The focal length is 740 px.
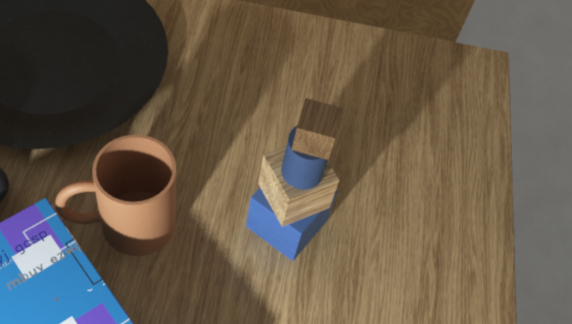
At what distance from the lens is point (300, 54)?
860 millimetres

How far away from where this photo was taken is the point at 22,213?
0.64m

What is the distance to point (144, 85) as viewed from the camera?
2.580 feet

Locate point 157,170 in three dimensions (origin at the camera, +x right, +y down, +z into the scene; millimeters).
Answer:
(-121, 8, 690)

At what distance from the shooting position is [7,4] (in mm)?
833

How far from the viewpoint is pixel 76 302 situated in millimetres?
599

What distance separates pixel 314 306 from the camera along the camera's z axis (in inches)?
27.26

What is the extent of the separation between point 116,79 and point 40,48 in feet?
0.32

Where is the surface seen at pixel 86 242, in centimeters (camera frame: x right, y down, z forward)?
(-19.0, 7.7, 69.7)

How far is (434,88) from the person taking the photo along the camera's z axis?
0.86m

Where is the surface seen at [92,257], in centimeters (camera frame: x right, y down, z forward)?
(-18.2, 9.0, 69.0)

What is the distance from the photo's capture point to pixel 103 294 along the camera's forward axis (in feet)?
1.99

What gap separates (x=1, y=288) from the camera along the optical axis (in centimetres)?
59.6
